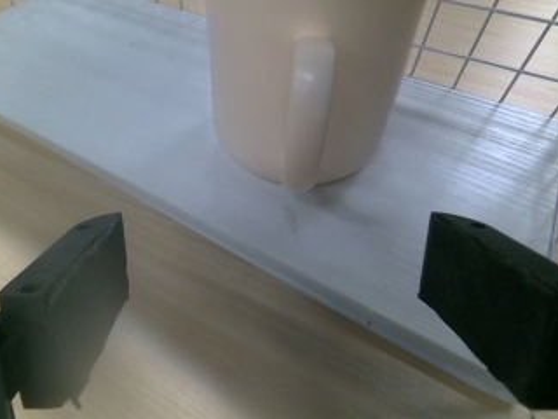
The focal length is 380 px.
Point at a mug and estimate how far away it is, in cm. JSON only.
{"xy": [264, 89], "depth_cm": 14.1}
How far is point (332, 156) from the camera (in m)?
0.162
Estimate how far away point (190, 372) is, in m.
0.143
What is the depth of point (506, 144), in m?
0.191
